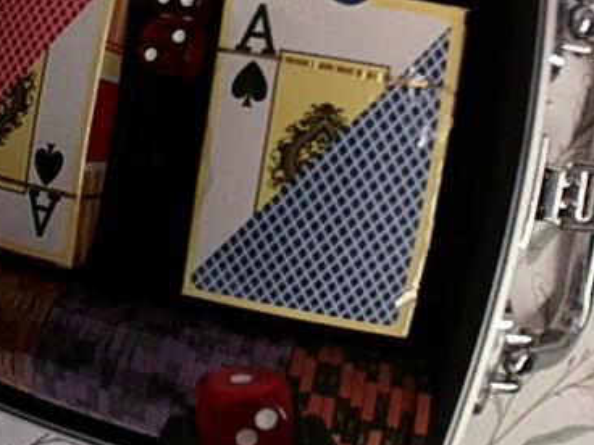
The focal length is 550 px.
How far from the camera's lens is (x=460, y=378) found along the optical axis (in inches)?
5.54

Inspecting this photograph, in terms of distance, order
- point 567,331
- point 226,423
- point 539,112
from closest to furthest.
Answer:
point 226,423, point 539,112, point 567,331

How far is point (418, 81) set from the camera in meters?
0.136

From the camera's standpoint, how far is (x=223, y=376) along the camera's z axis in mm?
95

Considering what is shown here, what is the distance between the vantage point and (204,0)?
0.143 metres

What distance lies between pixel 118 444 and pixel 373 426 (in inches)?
3.01

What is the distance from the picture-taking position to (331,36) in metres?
0.136

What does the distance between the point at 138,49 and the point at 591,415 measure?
198 mm

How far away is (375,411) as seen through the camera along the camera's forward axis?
136 millimetres

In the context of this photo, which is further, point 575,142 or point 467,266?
point 575,142

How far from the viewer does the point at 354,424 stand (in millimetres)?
136

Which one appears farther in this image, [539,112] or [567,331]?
[567,331]

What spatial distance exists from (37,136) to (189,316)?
0.068 meters

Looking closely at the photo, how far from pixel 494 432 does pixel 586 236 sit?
76mm

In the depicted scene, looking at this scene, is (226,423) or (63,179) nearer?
(226,423)

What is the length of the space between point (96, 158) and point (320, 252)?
69 millimetres

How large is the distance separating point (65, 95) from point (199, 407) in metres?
0.100

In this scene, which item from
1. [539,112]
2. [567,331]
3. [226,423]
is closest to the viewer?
[226,423]

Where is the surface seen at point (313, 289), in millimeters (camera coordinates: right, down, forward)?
(5, 18, 149)

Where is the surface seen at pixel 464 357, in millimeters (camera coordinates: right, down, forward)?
(44, 36, 140)

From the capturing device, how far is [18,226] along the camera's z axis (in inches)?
5.89

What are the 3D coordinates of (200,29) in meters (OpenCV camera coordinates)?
(-0.027, -0.054, 0.147)

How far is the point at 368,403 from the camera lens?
13.7 cm
